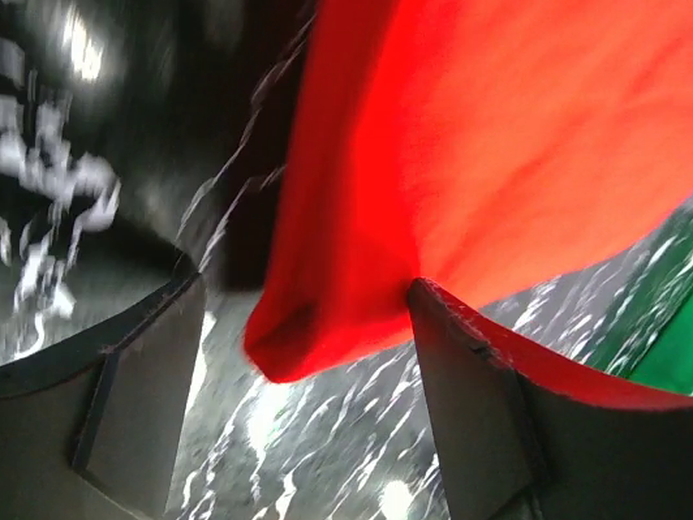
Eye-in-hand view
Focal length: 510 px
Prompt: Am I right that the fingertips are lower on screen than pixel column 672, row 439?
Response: No.

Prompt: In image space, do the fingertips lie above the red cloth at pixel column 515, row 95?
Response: No.

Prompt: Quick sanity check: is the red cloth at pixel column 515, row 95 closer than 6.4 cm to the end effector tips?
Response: No.

